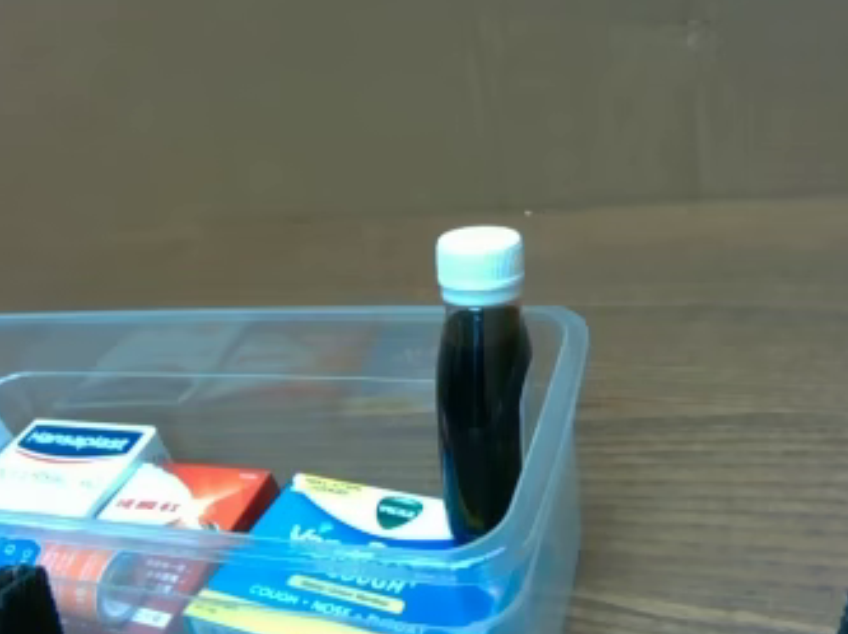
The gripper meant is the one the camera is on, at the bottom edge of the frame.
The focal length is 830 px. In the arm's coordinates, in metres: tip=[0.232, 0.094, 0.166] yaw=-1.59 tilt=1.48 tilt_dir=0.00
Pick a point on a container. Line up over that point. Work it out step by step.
Container: pixel (281, 390)
Where the gripper would land: below the picture
Offset right in the picture ≈ -0.098 m
Offset up in the picture ≈ 0.246 m
Picture right, in the arm's axes = (cos(yaw), sin(yaw)) = (cos(-1.59), sin(-1.59)) = (-0.019, -1.000)
Picture up, in the arm's axes = (-sin(yaw), cos(yaw)) = (1.000, -0.019)
Move = offset right · picture right + offset up · picture up = -0.098 · (-0.019, -1.000) + 0.246 · (1.000, -0.019) = (0.248, 0.093) m
Target = tip + move = (0.232, 0.094) + (0.248, 0.093) = (0.480, 0.187) m
Length of the move = √(0.248² + 0.093²) = 0.265 m
Lined up already (within 0.02 m)? 0.265 ≥ 0.02, so no
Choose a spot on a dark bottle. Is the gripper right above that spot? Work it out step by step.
Dark bottle: pixel (485, 352)
Where the gripper would land: below the picture
Offset right in the picture ≈ 0.002 m
Offset up in the picture ≈ 0.174 m
Picture right, in the arm's axes = (cos(yaw), sin(yaw)) = (cos(-1.59), sin(-1.59)) = (-0.019, -1.000)
Picture up, in the arm's axes = (-sin(yaw), cos(yaw)) = (1.000, -0.019)
Move = offset right · picture right + offset up · picture up = 0.002 · (-0.019, -1.000) + 0.174 · (1.000, -0.019) = (0.174, -0.005) m
Target = tip + move = (0.232, 0.094) + (0.174, -0.005) = (0.406, 0.089) m
Length of the move = √(0.174² + (-0.005)²) = 0.174 m
Lined up (within 0.02 m)? 0.174 ≥ 0.02, so no
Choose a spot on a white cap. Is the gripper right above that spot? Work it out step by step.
White cap: pixel (480, 250)
Where the gripper would land: below the picture
Offset right in the picture ≈ 0.006 m
Offset up in the picture ≈ 0.186 m
Picture right, in the arm's axes = (cos(yaw), sin(yaw)) = (cos(-1.59), sin(-1.59)) = (-0.019, -1.000)
Picture up, in the arm's axes = (-sin(yaw), cos(yaw)) = (1.000, -0.019)
Move = offset right · picture right + offset up · picture up = 0.006 · (-0.019, -1.000) + 0.186 · (1.000, -0.019) = (0.186, -0.010) m
Target = tip + move = (0.232, 0.094) + (0.186, -0.010) = (0.418, 0.084) m
Length of the move = √(0.186² + (-0.010)²) = 0.186 m
Lined up (within 0.02 m)? 0.186 ≥ 0.02, so no
